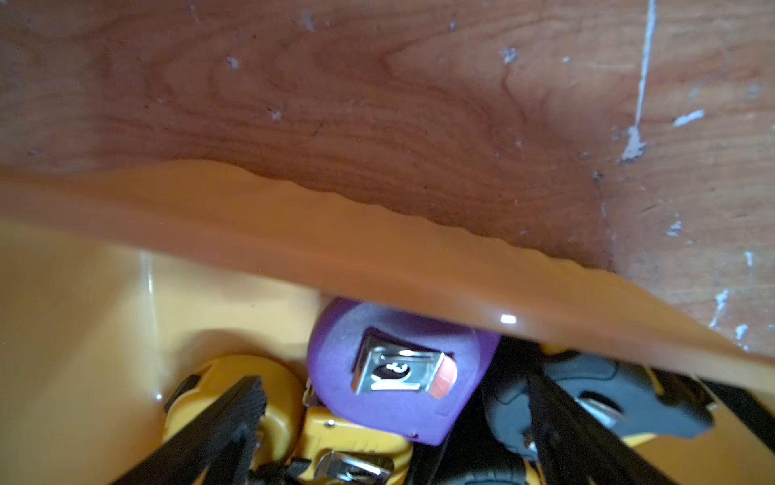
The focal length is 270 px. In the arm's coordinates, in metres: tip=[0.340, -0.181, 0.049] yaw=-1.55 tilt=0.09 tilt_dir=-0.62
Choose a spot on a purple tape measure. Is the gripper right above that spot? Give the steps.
Purple tape measure: pixel (380, 356)
Spot straight below the gripper: (389, 390)
Gap right in the picture ≈ -0.004 m
Gap up in the picture ≈ 0.018 m
Picture right, in the arm's axes = (cos(yaw), sin(yaw)) = (cos(-1.55), sin(-1.55)) = (0.021, -1.000)
Picture up, in the arm's axes = (-sin(yaw), cos(yaw)) = (1.000, 0.021)
Move = gap right × picture right + gap up × picture up = -0.004 × (0.021, -1.000) + 0.018 × (1.000, 0.021) = (0.018, 0.004) m
New position = tip + move = (0.340, -0.181) + (0.018, 0.004) = (0.358, -0.177) m
Length of the move = √(0.018² + 0.004²) = 0.018 m
Lined up (within 0.02 m)? 0.018 < 0.02, so yes
